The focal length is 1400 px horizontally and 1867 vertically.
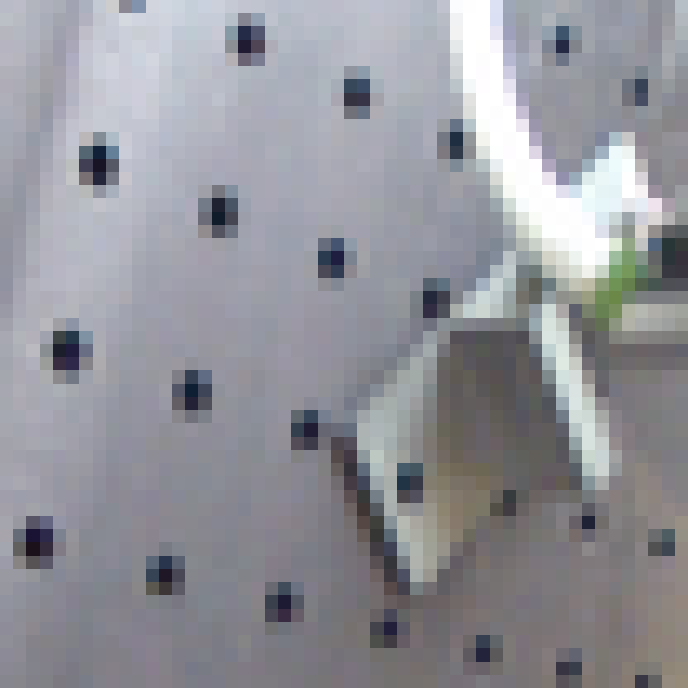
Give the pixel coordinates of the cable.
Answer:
[482,19]

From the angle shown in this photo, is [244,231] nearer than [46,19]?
No

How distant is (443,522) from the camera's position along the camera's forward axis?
0.881 ft

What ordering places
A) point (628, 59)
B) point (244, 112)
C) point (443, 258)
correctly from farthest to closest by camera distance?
point (628, 59) → point (443, 258) → point (244, 112)

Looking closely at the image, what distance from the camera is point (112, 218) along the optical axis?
0.234 meters

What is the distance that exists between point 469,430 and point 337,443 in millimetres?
29

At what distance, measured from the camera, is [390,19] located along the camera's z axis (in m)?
0.266

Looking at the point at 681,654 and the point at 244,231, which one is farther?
the point at 681,654

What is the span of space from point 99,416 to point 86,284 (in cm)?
1.7

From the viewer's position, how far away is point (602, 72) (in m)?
0.298

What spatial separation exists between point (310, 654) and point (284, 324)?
46mm

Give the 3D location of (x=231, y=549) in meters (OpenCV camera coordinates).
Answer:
(-0.020, 0.027, 0.247)

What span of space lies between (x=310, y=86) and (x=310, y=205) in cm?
1.7

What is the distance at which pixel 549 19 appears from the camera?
290mm

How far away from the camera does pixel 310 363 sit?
25.6cm

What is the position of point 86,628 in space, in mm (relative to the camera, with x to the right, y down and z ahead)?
(-44, 36, 231)

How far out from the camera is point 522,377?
26.0cm

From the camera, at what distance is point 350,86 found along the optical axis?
0.882ft
